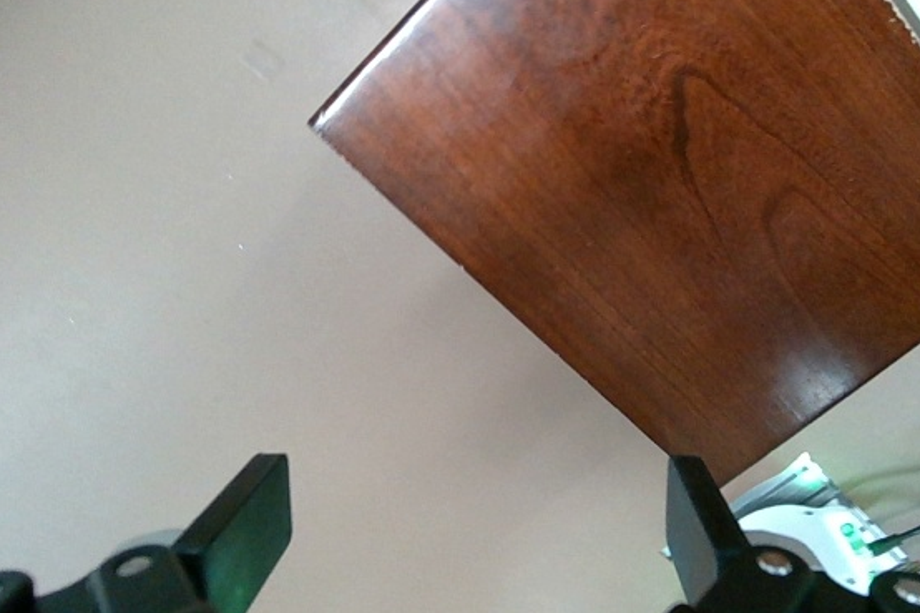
how far forward must the claw go to be level with the spot @ (x=698, y=148)
185 mm.

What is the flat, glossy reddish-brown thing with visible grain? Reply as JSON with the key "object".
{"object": "wooden board or panel"}

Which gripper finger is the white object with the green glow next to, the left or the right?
The right finger

Find the gripper displacement, left-right and up-down in the camera view, that aligns it with the spot @ (x=698, y=148).
104 mm right; 94 mm up.

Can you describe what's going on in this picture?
Two black gripper fingers reach in from the bottom of the view over a plain, pale surface. A shiny brown piece with a wood-grain finish fills much of the upper right. Near the lower right corner there is a white object with a greenish glow and a dark cable.

